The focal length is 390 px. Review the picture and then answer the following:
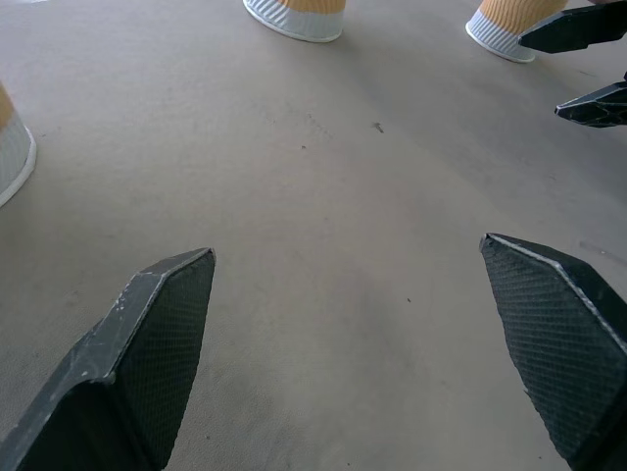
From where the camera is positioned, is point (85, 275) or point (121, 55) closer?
point (85, 275)

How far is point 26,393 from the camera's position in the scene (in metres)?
0.097

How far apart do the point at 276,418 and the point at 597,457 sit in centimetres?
7.5

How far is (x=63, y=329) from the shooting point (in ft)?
0.352

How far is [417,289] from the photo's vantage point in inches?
6.04

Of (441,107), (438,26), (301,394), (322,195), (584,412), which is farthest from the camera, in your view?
(438,26)

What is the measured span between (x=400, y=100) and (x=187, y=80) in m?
0.125

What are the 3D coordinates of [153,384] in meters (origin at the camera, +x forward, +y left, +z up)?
(0.066, 0.027, -0.025)

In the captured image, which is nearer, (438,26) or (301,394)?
(301,394)

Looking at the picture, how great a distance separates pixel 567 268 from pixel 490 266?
0.027 metres

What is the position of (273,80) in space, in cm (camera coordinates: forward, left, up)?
(21.3, 2.2, 8.6)

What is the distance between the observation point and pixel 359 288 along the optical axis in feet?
0.478

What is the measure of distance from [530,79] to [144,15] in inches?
11.64

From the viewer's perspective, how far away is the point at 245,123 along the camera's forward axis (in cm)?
18.4

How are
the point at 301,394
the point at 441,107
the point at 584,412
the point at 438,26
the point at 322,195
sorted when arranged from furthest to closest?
the point at 438,26, the point at 441,107, the point at 322,195, the point at 301,394, the point at 584,412

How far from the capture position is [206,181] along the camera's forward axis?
155 millimetres

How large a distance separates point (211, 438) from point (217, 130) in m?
0.127

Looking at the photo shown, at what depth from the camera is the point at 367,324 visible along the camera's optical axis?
5.40 inches

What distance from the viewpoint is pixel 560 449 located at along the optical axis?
2.75 inches

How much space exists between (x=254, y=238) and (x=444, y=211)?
0.096 metres

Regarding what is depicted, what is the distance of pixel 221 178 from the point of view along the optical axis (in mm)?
159

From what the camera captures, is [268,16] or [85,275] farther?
[268,16]

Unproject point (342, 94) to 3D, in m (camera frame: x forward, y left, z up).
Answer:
(0.224, -0.017, 0.082)
